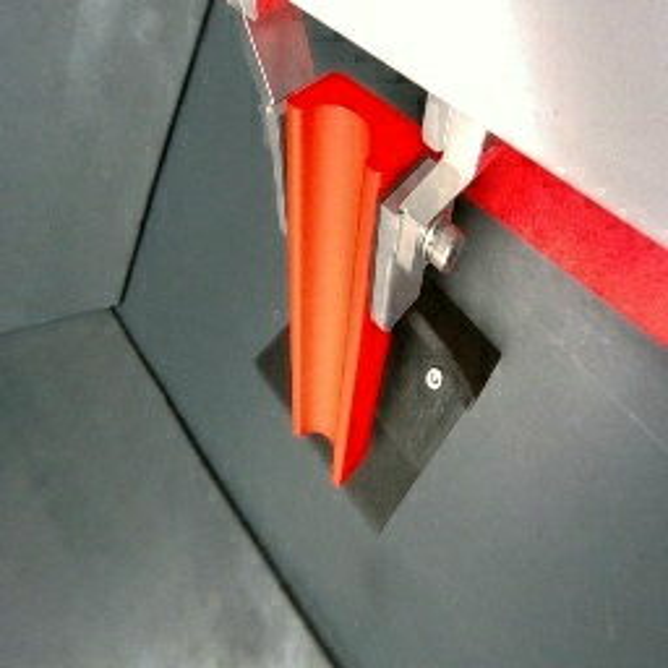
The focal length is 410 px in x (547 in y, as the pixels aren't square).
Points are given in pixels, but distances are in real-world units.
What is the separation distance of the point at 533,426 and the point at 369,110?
179mm

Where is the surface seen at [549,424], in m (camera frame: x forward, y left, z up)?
(0.229, -0.126, -0.038)

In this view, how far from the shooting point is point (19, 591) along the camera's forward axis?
33.8cm

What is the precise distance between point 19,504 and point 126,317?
6.15 inches

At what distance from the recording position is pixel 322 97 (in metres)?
0.124

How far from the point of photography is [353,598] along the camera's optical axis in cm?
31.3

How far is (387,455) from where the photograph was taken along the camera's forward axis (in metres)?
0.268

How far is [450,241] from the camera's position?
101mm

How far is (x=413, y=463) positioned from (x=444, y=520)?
3.6cm

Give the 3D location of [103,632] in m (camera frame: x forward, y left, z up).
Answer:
(0.328, 0.182, -0.182)

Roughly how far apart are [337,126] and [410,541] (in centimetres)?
22.8

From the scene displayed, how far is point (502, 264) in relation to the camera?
0.760 feet

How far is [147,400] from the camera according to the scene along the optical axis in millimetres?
392

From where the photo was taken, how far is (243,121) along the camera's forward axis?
31.2 cm

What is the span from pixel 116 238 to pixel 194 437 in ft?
0.521

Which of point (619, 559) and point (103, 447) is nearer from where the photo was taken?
point (619, 559)

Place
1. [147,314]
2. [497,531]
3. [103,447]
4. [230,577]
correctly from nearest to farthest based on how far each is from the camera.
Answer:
[497,531] < [230,577] < [103,447] < [147,314]

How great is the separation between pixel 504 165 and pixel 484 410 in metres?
0.114

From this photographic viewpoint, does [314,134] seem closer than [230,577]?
Yes

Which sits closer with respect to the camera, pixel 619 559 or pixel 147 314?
pixel 619 559

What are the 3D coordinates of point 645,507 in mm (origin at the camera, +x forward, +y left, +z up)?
(210, -166, -68)

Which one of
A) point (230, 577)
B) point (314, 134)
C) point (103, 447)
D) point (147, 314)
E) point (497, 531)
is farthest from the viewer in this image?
point (147, 314)

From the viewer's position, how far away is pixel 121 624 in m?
0.329
